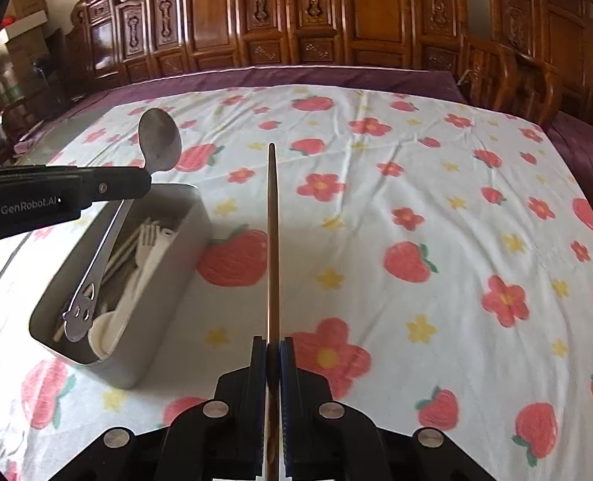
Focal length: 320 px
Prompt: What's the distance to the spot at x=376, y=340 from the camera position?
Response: 24.1 centimetres

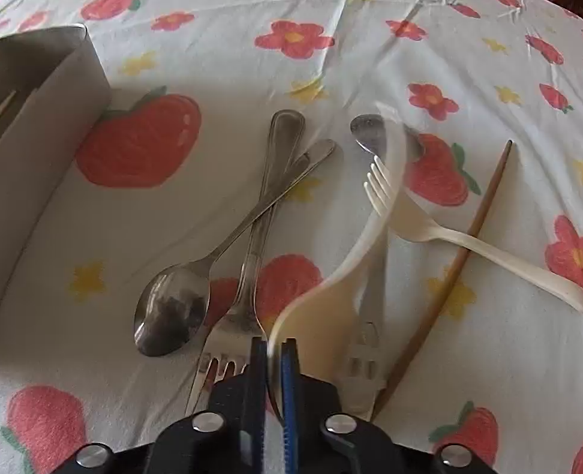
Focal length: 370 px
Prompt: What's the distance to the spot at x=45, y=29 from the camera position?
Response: 18.1 centimetres

